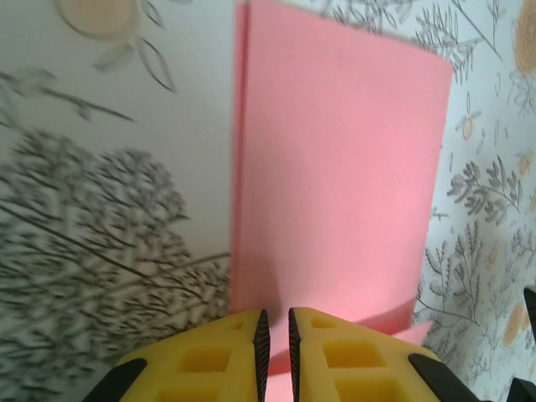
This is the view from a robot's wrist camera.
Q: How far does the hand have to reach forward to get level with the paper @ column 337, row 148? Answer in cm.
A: Looks like 2.6 centimetres.
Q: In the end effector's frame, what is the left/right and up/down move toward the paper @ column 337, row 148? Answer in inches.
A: Shift 0.7 inches to the right and 1.7 inches up.
